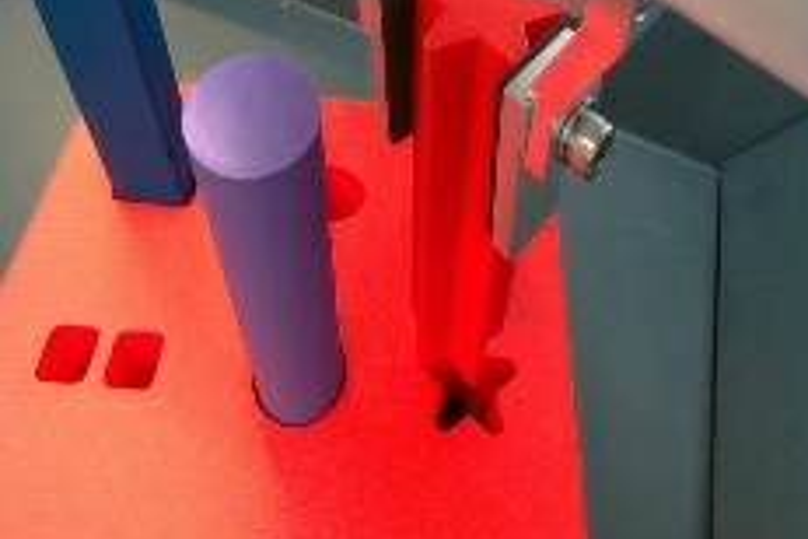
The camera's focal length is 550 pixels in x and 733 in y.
Q1. What depth does the camera see the purple cylinder at, in m? Answer in JSON.
A1. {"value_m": 0.129}

Q2. Any idea how wide the purple cylinder is, in m? Answer in JSON.
A2. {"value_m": 0.027}

